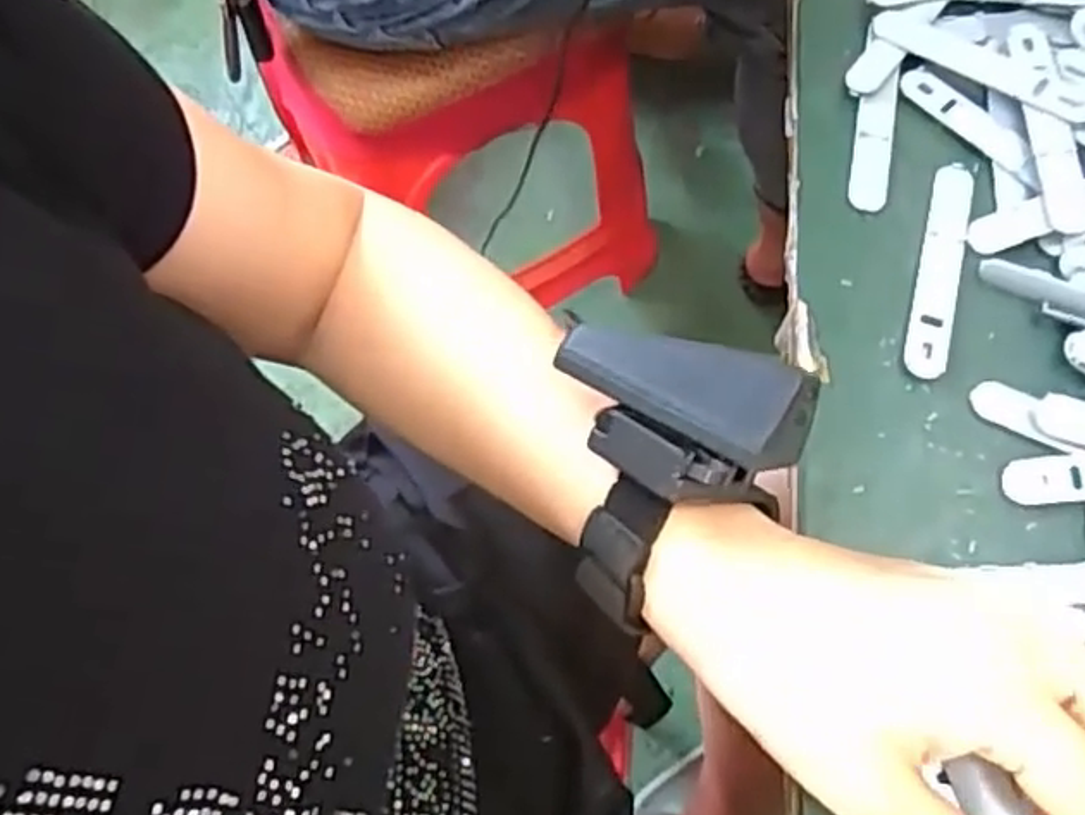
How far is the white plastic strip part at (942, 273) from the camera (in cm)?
38.3
